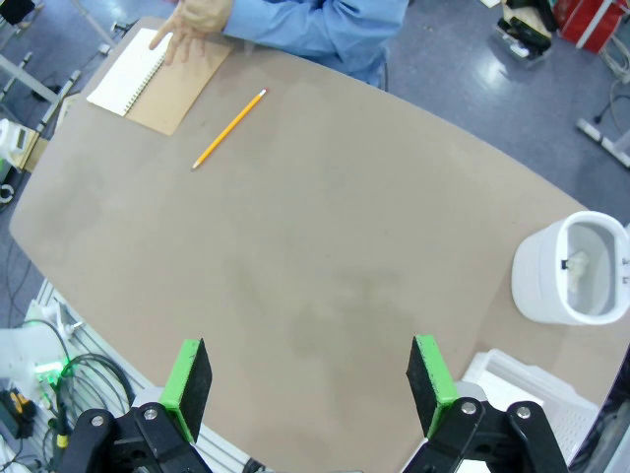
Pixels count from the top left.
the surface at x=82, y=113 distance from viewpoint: 24.8 inches
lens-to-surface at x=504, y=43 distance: 57.7 inches
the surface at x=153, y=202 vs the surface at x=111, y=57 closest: the surface at x=153, y=202
